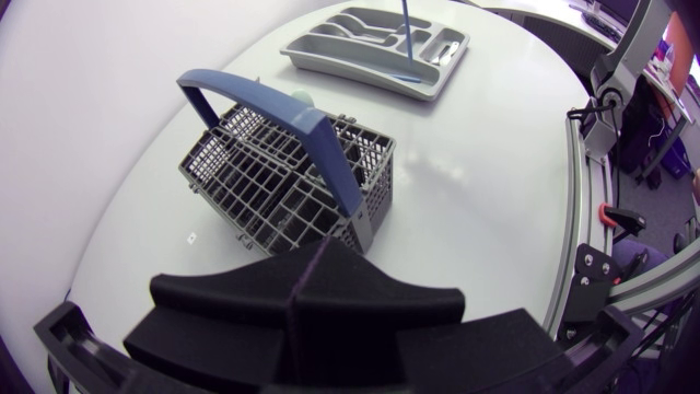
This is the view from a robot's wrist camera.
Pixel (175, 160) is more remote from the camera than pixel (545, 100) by 0.102 metres.
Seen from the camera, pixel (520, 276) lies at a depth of 0.227 metres.
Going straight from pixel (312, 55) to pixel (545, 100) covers 0.495 metres.
